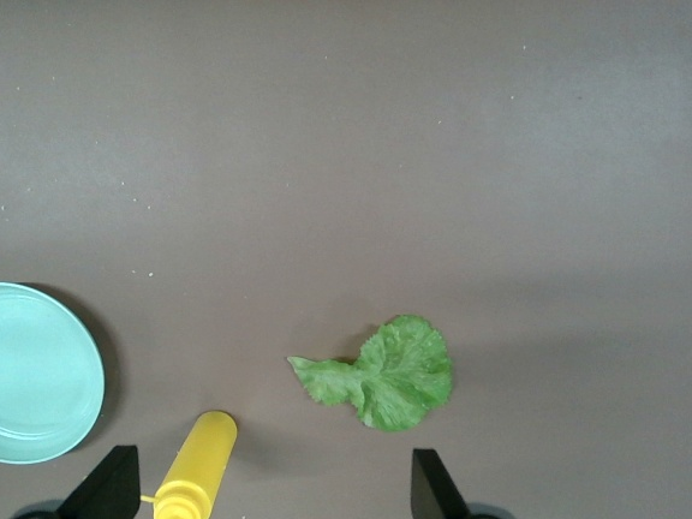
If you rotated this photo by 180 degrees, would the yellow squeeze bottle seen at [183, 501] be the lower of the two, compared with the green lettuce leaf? no
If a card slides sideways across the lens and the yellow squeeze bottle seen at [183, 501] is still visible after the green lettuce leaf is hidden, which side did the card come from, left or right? right
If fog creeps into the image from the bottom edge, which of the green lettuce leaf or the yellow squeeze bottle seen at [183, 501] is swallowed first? the yellow squeeze bottle
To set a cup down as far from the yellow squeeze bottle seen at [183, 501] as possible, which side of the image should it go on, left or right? right
